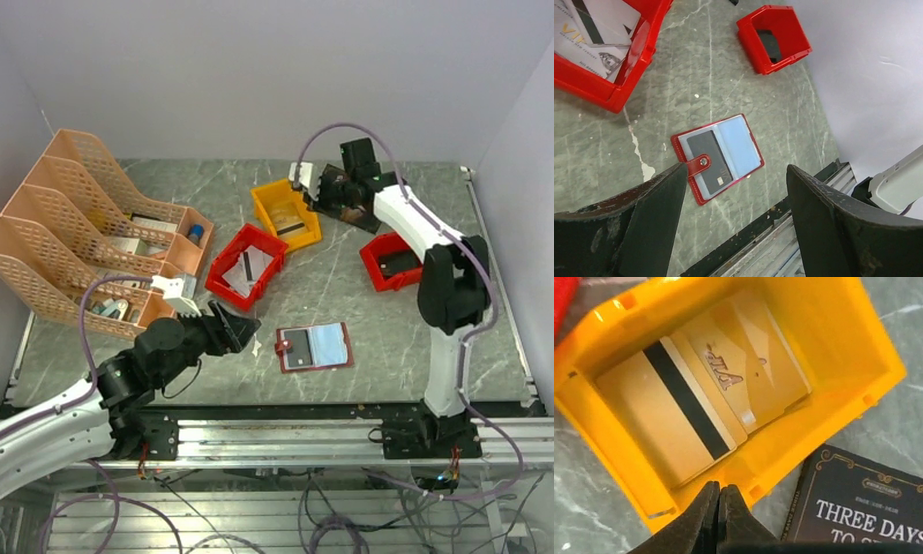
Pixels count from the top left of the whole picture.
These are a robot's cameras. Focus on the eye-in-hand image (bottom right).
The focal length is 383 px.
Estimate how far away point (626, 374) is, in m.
0.238
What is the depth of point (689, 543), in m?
0.087
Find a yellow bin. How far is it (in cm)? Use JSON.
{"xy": [845, 321], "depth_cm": 22.9}
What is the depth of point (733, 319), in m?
0.260
